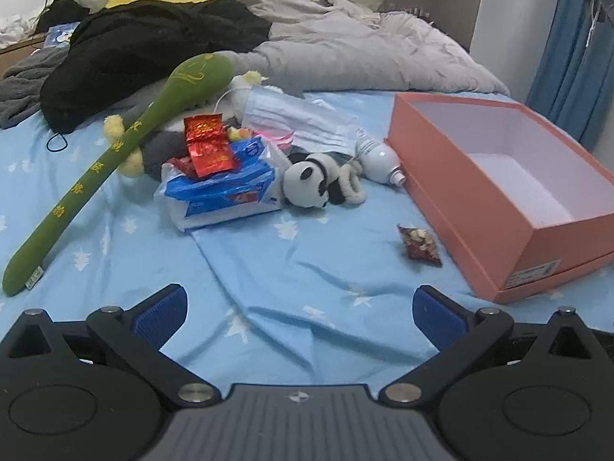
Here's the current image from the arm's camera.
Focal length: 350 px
what length is the face mask at (x=321, y=128)
(in centimeters) Leave out the unit.
Answer:
17.5
How far is the face mask at (x=321, y=128) located from the blue sheet at (x=297, y=296), in centimeters? Leave out the unit.
Answer:
27.7
Which has the larger depth value, the face mask at (x=321, y=128) or the orange box at (x=495, y=218)?
Answer:
face mask
Tell me how far into the scene the blue sheet at (x=297, y=296) sits, measured from the camera. (in centimeters) Leave out the unit.
Answer:
34.8
